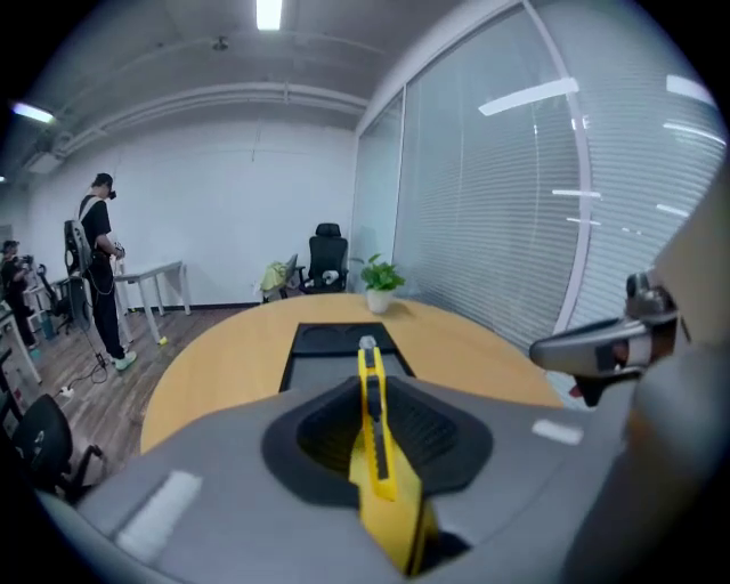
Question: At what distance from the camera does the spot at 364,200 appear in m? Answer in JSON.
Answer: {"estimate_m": 1.80}

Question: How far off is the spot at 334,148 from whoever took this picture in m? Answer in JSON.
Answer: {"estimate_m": 2.00}

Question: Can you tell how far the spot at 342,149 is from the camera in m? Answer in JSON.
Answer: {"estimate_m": 2.05}

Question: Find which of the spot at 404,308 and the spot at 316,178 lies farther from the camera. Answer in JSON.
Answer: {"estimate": "spot at 316,178"}

